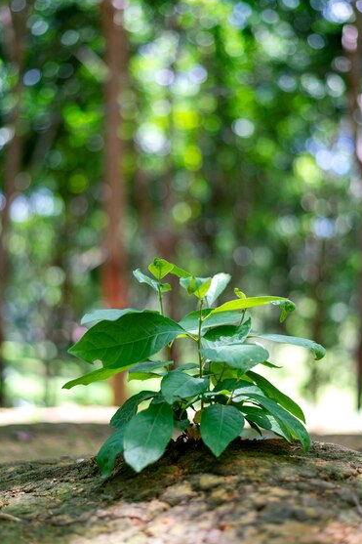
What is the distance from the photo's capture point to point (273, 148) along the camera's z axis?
18.3 metres

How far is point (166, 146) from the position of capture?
14.5 metres

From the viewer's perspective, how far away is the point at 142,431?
2.70 metres

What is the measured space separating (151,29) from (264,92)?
293 cm

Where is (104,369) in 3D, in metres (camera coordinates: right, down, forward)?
(-0.32, 0.42, 3.02)

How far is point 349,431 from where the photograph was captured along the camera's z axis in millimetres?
5810

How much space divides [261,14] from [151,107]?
156 inches

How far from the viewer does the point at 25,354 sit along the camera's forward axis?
118ft

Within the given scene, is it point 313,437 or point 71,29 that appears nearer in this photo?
point 313,437

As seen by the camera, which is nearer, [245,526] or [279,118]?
[245,526]

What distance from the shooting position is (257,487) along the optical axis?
2.58 m

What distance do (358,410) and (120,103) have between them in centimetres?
586

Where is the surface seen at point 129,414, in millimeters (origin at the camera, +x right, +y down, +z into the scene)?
(-226, 622, 3083)

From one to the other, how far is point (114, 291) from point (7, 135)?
591 cm

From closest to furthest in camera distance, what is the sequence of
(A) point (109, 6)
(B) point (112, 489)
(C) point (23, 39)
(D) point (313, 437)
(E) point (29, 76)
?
(B) point (112, 489) < (D) point (313, 437) < (A) point (109, 6) < (C) point (23, 39) < (E) point (29, 76)

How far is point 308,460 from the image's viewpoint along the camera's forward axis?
2896 millimetres

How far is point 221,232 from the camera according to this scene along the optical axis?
79.0 ft

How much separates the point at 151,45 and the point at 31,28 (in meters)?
2.82

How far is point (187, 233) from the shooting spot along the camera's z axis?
22.4m

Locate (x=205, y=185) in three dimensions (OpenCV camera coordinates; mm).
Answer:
(690, -2457, 19982)

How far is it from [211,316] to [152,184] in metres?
18.3

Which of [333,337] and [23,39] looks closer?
[23,39]

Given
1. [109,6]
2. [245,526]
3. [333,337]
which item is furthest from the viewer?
[333,337]
